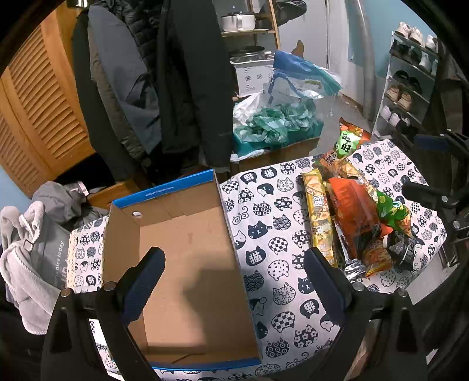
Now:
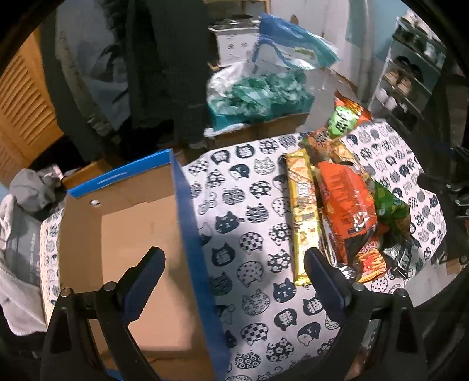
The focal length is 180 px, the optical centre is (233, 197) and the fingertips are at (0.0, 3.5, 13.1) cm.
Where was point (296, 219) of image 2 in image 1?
[314, 224]
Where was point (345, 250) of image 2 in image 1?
[354, 247]
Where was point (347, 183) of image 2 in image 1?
[353, 193]
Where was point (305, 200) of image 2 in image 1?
[320, 209]
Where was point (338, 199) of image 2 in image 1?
[346, 206]
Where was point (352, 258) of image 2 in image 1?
[361, 253]
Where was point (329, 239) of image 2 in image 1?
[341, 239]
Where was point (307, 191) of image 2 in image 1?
[321, 202]
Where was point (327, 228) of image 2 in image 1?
[339, 231]
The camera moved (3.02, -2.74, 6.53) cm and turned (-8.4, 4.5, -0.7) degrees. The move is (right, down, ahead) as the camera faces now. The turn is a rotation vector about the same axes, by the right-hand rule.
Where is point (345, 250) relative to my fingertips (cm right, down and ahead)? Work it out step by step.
Same point in image 1: (354, 247)
Lens distortion: large, but it mostly cancels out here
With the camera's turn undone = (354, 247) rotated by (8.4, -4.5, 0.7) degrees = (331, 219)
Parallax in y = 219 − 250 = -31 px
Pixels from centre = 219 − 197 = 22 px
Depth = (focal length × move down − pixels from centre × move ahead) ÷ parallax = (180 × (-2.74) − 22 × 6.53) ÷ (-31) = (-493.2 − 143.66) ÷ (-31) = -636.86 ÷ (-31) = 20.5 cm
Right of the camera ≈ 15.4 cm
Down from the camera ≈ 7.3 cm
From the fingertips = (right, down, depth) − fingertips = (15.4, 7.3, 20.5) − (0.0, 3.5, 13.1) = (15.4, 3.8, 7.4) cm
Between the fingers? no
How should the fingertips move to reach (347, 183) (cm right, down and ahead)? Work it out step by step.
Same point in image 1: (353, 193)
Lens distortion: too large to triangulate
Estimated depth ≈ 23.0 cm
Right of the camera ≈ 17.2 cm
Down from the camera ≈ -2.1 cm
From the fingertips = (right, down, depth) − fingertips = (17.2, -2.1, 23.0) − (0.0, 3.5, 13.1) = (17.2, -5.6, 9.9) cm
Between the fingers? no
